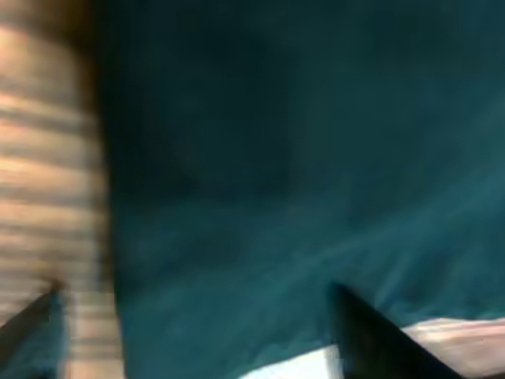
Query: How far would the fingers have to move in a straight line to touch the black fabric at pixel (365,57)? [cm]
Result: ~6.0 cm
